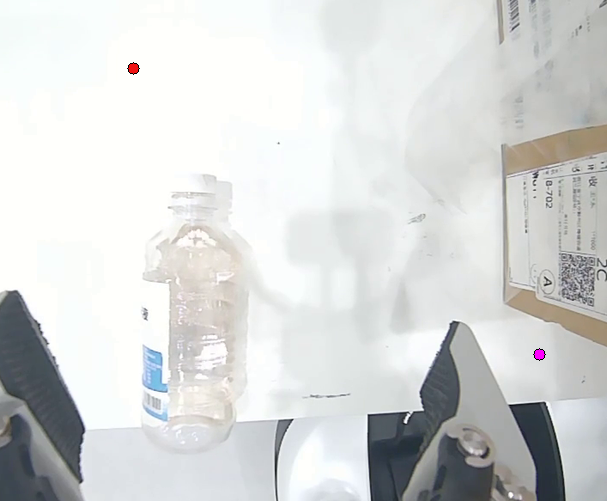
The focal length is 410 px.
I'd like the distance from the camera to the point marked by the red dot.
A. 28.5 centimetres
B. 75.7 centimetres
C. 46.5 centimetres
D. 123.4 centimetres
A. 28.5 centimetres
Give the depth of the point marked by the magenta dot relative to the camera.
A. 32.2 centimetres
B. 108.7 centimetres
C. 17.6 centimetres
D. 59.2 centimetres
A. 32.2 centimetres
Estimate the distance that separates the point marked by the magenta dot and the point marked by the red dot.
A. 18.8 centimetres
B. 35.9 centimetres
B. 35.9 centimetres
